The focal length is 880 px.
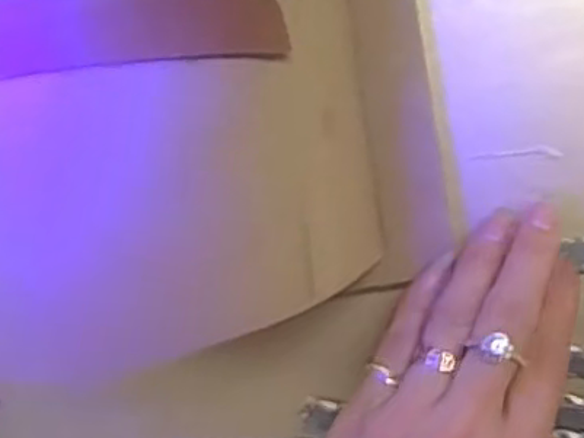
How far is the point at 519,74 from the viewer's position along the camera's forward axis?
0.299 m

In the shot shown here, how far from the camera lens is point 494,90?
0.300 metres

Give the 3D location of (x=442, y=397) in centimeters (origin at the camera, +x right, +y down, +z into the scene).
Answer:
(4.7, 5.3, 26.9)

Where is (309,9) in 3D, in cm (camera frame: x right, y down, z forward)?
(0.6, -6.4, 26.4)

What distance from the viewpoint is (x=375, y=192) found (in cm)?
30.5

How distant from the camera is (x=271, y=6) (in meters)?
0.246

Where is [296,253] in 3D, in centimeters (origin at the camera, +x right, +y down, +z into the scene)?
(0.3, 0.9, 25.3)

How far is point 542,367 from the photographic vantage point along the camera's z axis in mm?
276

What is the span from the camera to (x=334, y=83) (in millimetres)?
276

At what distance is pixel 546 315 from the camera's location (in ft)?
0.937

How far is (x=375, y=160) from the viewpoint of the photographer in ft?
1.004

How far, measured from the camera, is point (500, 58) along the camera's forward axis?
0.980 ft

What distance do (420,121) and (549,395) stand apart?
0.100 meters

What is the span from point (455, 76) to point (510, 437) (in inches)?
4.74
